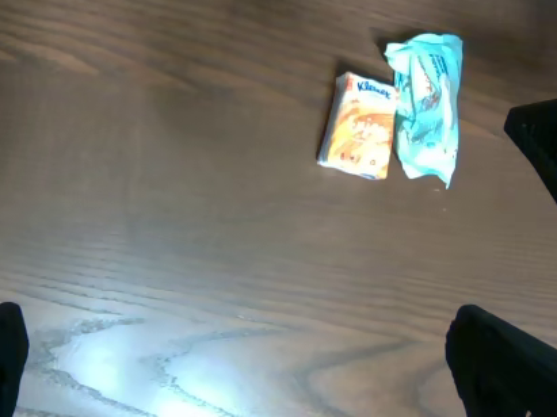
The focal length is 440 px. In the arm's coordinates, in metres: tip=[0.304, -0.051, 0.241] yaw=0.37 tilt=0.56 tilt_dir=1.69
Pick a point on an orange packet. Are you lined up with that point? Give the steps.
Orange packet: at (358, 138)
Where the gripper would land: (183, 243)
Offset right in the image ≈ 0.127 m
Offset up in the image ≈ 0.082 m
Image right, in the arm's axes = (cos(yaw), sin(yaw)) = (cos(0.37), sin(0.37)) = (0.932, 0.362)
Image up, in the arm's axes = (-sin(yaw), cos(yaw)) = (-0.362, 0.932)
Move = offset right * image right + offset up * image up = 0.127 * (0.932, 0.362) + 0.082 * (-0.362, 0.932) = (0.089, 0.122) m
Target = tip + move = (0.304, -0.051) + (0.089, 0.122) = (0.393, 0.071) m
Length of the move = sqrt(0.089^2 + 0.122^2) = 0.151 m
Lined up (within 0.02 m)? 0.151 >= 0.02, so no
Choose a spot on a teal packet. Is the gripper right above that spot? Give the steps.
Teal packet: at (424, 58)
Where the gripper would land: (183, 243)
Offset right in the image ≈ 0.179 m
Offset up in the image ≈ 0.145 m
Image right, in the arm's axes = (cos(yaw), sin(yaw)) = (cos(0.37), sin(0.37)) = (0.932, 0.362)
Image up, in the arm's axes = (-sin(yaw), cos(yaw)) = (-0.362, 0.932)
Move = offset right * image right + offset up * image up = 0.179 * (0.932, 0.362) + 0.145 * (-0.362, 0.932) = (0.114, 0.200) m
Target = tip + move = (0.304, -0.051) + (0.114, 0.200) = (0.418, 0.149) m
Length of the move = sqrt(0.114^2 + 0.200^2) = 0.230 m
Lined up (within 0.02 m)? 0.230 >= 0.02, so no
